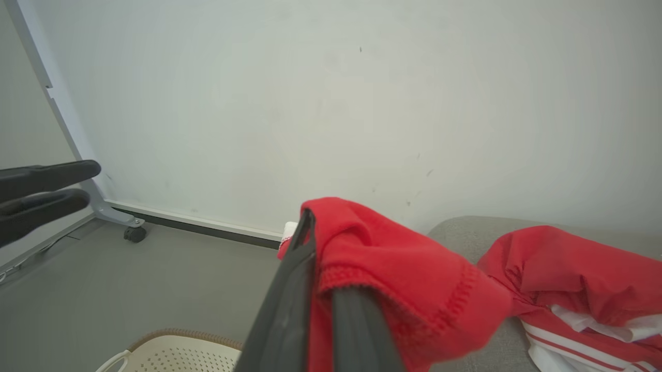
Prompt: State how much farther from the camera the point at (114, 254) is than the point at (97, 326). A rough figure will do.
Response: About 20 cm

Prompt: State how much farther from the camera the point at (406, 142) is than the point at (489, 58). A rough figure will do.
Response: About 12 cm

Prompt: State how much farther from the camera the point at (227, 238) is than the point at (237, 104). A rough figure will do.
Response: About 28 cm

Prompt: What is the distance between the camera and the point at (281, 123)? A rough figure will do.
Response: About 61 cm

